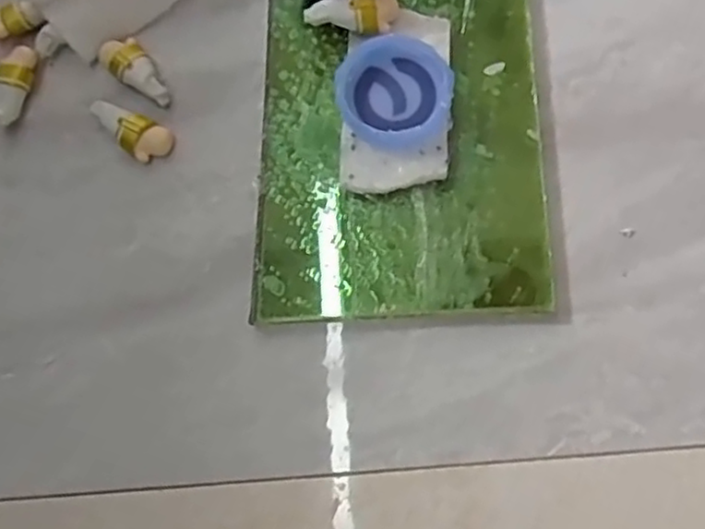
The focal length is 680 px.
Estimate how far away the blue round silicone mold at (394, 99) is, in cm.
15.9
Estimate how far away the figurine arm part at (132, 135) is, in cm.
16.4
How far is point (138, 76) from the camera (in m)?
0.163
